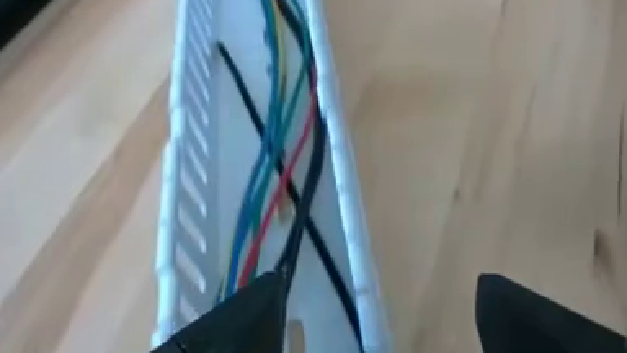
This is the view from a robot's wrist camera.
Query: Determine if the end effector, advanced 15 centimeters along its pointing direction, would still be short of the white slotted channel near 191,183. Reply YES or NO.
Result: NO.
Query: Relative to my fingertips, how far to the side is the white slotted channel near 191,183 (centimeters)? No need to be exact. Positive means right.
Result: -6
